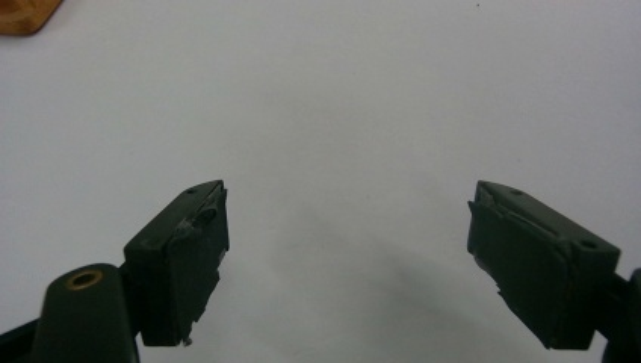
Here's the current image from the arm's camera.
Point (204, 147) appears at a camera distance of fifteen centimetres.
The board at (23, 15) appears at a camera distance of seventeen centimetres.
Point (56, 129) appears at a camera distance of fifteen centimetres.
